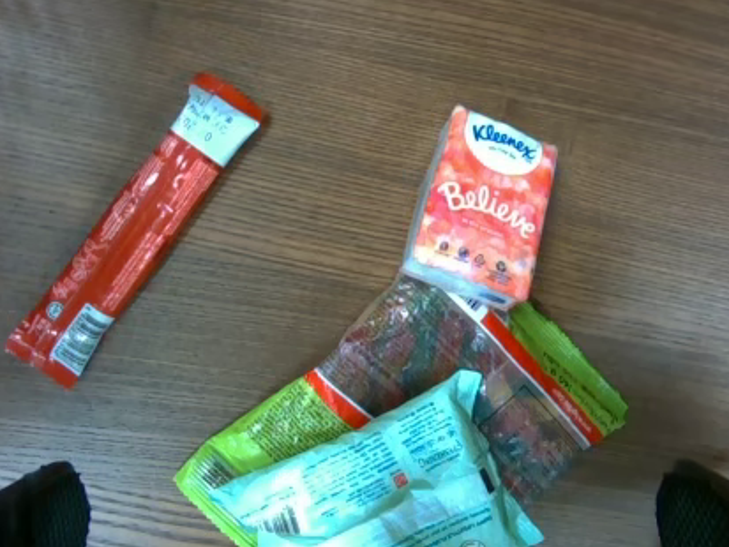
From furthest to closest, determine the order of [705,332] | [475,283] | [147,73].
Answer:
1. [705,332]
2. [147,73]
3. [475,283]

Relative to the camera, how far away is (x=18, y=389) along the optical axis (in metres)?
0.261

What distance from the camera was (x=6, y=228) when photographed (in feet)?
0.836

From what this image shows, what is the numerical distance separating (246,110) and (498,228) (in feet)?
0.395

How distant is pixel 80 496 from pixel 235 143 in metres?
0.182

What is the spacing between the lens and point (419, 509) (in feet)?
0.748

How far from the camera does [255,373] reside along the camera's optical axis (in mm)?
271

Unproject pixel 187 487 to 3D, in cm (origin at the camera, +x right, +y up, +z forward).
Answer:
(-8.1, -9.9, 26.2)

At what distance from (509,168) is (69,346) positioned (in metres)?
0.207

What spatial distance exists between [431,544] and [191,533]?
0.122 metres

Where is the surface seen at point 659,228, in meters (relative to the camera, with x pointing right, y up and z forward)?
(0.149, 0.023, 0.285)

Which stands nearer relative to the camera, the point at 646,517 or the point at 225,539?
the point at 225,539

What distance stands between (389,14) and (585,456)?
0.238 m

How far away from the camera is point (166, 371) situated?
0.267 metres

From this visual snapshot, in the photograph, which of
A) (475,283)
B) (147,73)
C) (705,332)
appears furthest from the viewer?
(705,332)

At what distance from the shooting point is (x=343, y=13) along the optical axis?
26.2 centimetres

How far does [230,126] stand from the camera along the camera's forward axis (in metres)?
0.248

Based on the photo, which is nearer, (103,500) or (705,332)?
(103,500)

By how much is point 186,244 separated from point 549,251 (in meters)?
0.173

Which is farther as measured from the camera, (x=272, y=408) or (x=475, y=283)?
(x=272, y=408)

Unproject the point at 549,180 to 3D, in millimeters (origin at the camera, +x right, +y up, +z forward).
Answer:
(80, 40, 248)

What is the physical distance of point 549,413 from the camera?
0.261 meters

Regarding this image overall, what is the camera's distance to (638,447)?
0.963 ft
